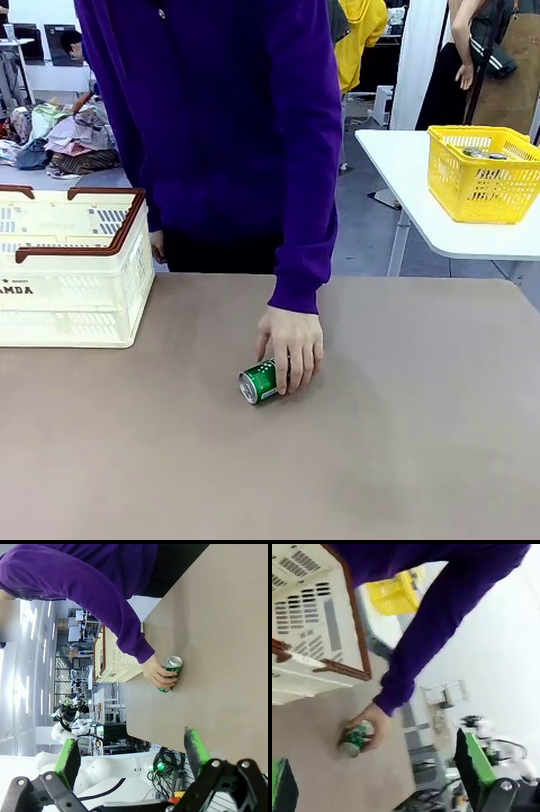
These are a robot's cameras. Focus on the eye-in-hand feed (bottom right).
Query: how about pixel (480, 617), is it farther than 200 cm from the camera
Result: Yes.
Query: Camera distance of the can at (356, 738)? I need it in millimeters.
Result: 740 mm.
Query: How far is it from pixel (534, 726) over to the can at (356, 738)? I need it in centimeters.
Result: 384.0 cm.
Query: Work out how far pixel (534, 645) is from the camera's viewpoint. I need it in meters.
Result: 4.027 m.
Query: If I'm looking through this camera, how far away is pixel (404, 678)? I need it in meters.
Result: 0.741 m.
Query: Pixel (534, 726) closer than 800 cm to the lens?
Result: Yes.
